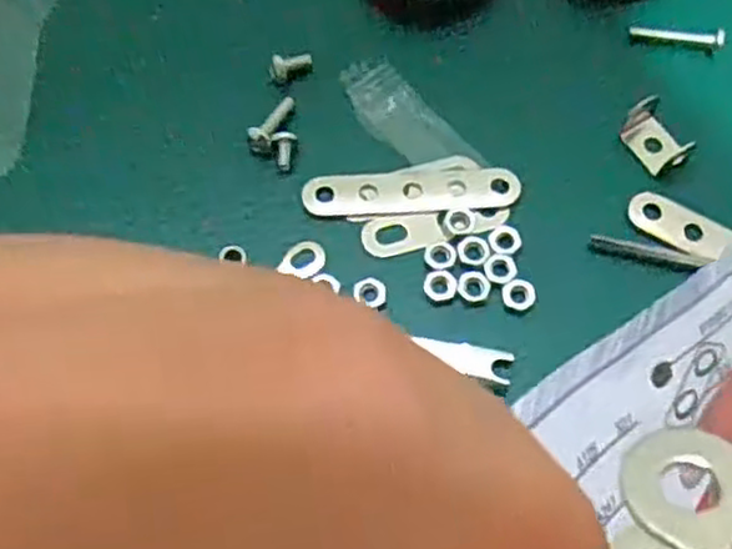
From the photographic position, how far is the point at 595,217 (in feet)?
0.630

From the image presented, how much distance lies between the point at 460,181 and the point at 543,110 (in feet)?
0.097

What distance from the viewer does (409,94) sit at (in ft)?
0.671

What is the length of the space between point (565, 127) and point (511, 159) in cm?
1.6

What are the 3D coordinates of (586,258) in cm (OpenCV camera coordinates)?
(4.9, -0.3, 18.8)

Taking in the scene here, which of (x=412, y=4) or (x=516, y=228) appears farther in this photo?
(x=412, y=4)

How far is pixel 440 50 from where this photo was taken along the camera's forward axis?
21.1cm

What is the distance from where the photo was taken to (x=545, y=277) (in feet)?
0.611

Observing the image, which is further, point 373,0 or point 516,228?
point 373,0

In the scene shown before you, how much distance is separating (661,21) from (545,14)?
2.9 cm

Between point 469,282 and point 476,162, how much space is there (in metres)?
0.031

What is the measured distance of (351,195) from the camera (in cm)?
19.4

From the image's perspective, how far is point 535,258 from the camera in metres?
0.188

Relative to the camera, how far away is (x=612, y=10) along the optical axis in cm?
21.4

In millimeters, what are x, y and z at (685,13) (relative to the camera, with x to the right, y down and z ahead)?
(80, -66, 213)

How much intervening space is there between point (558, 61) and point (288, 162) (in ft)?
0.236

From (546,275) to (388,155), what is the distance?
4.6 centimetres

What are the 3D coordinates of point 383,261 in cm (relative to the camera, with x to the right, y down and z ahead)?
(0.4, -0.3, 18.9)

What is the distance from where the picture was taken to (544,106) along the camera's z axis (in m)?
0.205

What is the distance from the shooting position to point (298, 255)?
7.46 inches
